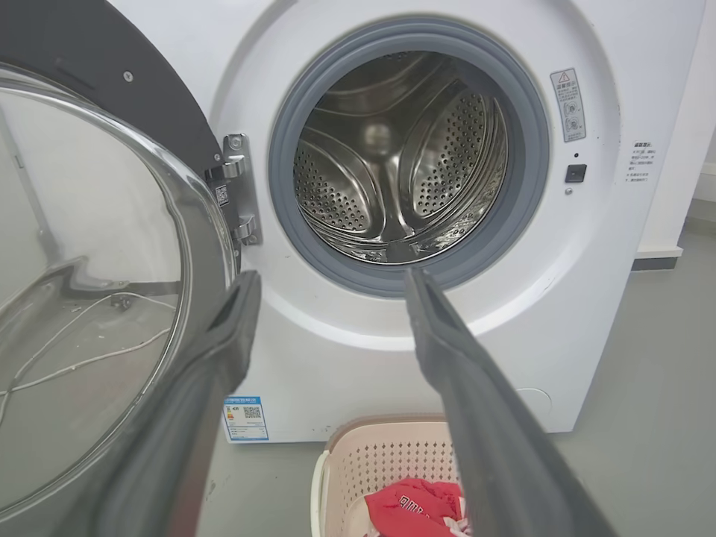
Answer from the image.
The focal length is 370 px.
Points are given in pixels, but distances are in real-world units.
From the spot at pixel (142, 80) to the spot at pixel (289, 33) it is 17.1 cm.
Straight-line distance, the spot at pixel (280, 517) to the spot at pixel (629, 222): 64.2 cm.
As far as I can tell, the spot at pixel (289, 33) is 37.6 cm from the camera.
